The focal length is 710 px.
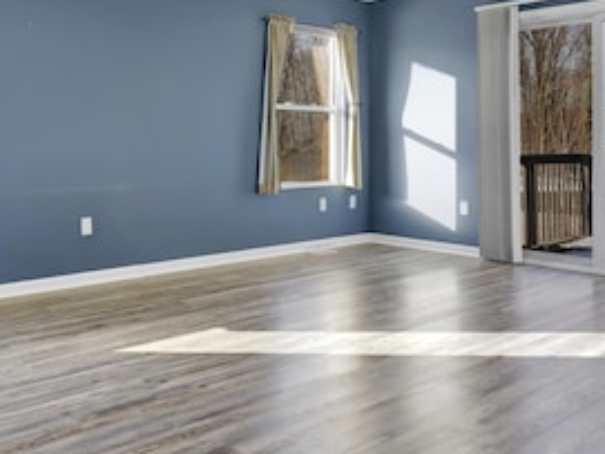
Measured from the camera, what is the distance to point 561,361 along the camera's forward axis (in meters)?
3.74

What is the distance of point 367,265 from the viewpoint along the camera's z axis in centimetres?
630

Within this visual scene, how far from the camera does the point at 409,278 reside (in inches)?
226

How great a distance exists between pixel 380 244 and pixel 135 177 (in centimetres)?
284

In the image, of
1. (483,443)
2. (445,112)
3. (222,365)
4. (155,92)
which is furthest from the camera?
(445,112)

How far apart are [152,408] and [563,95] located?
4657 millimetres

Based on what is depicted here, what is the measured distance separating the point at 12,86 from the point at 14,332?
1.79m

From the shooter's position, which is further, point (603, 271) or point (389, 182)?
point (389, 182)

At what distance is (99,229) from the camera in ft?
17.8

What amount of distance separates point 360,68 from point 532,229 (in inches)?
92.4

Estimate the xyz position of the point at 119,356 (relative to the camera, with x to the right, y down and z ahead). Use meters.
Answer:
(-0.94, 0.65, 3.68)

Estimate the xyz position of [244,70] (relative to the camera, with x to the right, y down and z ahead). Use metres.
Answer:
(-0.53, -1.42, 6.29)

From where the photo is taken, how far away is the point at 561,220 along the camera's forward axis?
6759mm

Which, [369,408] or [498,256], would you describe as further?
[498,256]

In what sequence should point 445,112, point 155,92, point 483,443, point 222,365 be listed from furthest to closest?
1. point 445,112
2. point 155,92
3. point 222,365
4. point 483,443

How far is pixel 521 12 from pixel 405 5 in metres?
1.31

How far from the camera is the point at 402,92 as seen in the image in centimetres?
729

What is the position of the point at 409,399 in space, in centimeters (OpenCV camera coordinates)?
(45, 71, 320)

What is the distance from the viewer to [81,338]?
3.98 meters

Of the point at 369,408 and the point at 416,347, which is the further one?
the point at 416,347

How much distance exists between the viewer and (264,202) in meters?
6.63

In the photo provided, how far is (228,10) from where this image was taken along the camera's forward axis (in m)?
6.12

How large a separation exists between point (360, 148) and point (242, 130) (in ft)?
4.97
